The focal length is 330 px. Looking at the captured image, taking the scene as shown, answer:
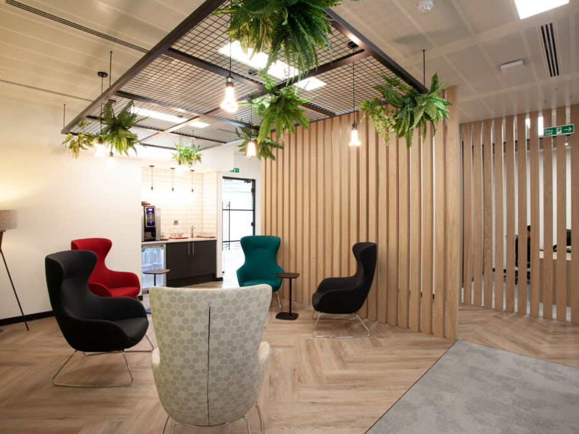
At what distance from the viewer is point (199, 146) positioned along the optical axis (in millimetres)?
7493

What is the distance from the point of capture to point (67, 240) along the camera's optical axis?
5382 millimetres

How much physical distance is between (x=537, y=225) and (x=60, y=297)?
6674mm

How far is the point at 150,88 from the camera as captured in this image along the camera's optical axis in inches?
164

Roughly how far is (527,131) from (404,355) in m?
5.67

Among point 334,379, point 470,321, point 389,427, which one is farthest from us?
point 470,321

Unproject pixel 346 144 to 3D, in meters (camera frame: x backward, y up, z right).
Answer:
(-5.25, 1.16, 0.90)

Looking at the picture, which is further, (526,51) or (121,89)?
(121,89)

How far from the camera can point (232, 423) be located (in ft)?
8.37

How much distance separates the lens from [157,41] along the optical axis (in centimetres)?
326

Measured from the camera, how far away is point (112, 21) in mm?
2891

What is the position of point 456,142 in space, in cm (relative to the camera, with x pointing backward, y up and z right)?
(-420, 94, 210)

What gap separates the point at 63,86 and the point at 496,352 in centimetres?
644

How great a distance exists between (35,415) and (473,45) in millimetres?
5212

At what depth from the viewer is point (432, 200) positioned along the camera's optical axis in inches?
174

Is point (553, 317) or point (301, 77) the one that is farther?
point (553, 317)

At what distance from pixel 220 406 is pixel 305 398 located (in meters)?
1.12

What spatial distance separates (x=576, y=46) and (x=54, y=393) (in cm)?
604

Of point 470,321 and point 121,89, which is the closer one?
point 121,89

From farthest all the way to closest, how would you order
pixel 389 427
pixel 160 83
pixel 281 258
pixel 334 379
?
1. pixel 281 258
2. pixel 160 83
3. pixel 334 379
4. pixel 389 427

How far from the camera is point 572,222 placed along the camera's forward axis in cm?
511

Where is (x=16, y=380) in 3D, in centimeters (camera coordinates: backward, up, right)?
(-308, -160, -267)

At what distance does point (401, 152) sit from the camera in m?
4.64
